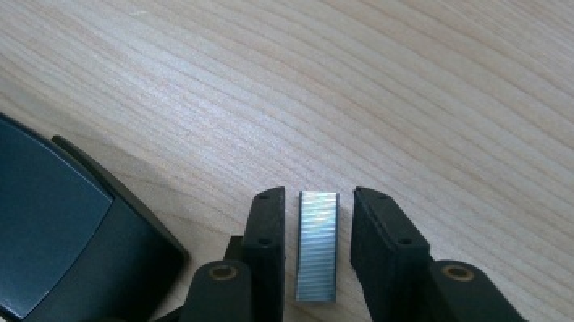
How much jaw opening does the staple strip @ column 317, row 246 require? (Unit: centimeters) 1.2
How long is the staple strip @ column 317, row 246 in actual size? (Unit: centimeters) 3.5
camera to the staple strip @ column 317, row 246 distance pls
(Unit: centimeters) 11.2
